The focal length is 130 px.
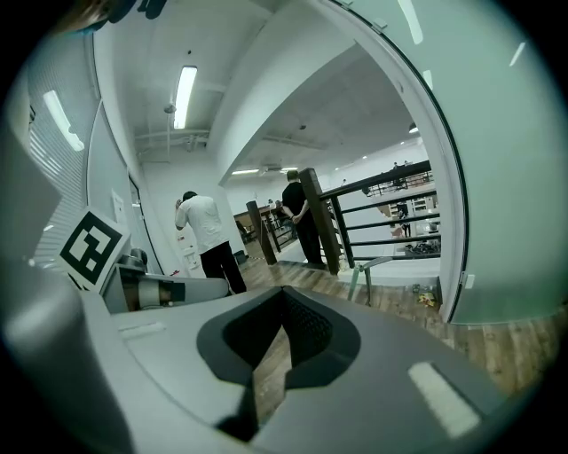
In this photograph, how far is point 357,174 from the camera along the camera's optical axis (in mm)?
5197

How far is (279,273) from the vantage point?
82.86 inches

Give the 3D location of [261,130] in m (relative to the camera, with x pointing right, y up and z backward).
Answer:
(-0.343, 1.364, -1.752)

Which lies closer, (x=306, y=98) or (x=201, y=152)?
(x=306, y=98)

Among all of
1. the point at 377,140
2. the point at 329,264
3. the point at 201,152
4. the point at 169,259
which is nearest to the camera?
the point at 329,264

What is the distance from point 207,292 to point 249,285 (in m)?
2.128

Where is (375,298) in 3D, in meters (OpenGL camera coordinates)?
(0.792, -0.660, -0.940)

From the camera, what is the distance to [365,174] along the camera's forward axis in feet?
16.308

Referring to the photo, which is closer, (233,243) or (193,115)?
(193,115)

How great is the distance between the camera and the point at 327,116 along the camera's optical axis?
3.577 metres

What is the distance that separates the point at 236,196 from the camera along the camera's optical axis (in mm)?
5448

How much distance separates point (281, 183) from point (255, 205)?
471.1cm

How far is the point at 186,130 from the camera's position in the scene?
2.223 m

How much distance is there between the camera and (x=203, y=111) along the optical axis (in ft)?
6.792

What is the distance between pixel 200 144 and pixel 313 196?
143.99 inches

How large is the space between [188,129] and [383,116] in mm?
5941

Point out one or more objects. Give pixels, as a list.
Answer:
- bent green bar (361, 273)

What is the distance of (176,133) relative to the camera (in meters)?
2.057
